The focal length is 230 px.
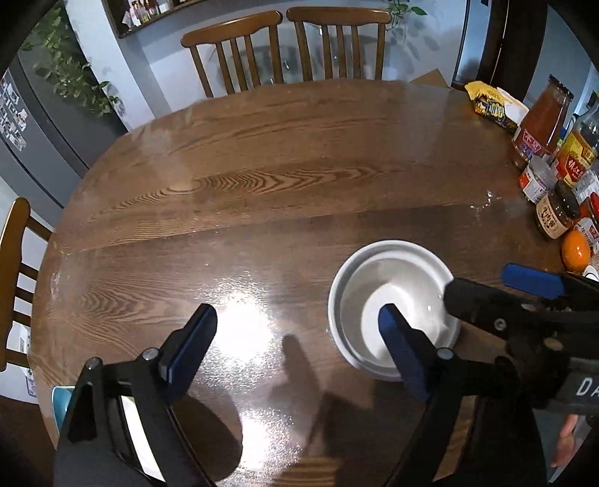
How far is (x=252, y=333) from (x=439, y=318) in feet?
0.467

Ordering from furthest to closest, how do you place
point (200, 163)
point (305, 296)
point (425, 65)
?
point (425, 65) → point (200, 163) → point (305, 296)

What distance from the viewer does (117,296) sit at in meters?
0.202

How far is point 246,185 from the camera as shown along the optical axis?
24.9 centimetres

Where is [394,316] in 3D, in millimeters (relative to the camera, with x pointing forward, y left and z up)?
(96, -43, -33)

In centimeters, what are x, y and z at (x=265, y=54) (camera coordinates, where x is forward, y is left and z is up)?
(78.4, 16.3, 88.3)

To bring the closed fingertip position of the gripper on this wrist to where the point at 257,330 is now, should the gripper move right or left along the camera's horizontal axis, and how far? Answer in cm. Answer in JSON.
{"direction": "left", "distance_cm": 3.5}

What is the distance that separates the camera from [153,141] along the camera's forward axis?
0.338 m

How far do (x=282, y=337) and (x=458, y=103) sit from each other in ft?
1.675

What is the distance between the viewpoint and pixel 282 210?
229 mm

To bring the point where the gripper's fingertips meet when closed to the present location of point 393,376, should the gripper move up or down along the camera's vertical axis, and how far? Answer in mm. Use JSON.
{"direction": "down", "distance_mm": 36}

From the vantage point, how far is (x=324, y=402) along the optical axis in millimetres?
147

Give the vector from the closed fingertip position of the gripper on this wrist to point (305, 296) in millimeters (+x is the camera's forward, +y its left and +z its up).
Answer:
(57, -4, -8)

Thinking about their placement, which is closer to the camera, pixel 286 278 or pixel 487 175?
pixel 286 278

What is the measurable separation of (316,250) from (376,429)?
0.166m

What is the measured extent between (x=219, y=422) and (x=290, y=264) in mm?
158

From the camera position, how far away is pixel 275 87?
366 mm

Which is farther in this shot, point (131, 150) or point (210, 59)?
point (210, 59)

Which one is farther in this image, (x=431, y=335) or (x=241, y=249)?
(x=241, y=249)

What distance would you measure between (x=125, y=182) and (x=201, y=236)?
0.224 metres

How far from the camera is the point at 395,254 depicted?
13.5 cm

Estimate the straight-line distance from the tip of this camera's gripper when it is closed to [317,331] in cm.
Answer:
5.7

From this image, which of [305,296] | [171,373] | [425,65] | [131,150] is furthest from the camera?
[425,65]

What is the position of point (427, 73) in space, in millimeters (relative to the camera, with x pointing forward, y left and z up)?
(885, -723, 976)

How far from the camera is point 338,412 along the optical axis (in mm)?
141

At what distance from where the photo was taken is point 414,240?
0.200 meters

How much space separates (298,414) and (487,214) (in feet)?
0.938
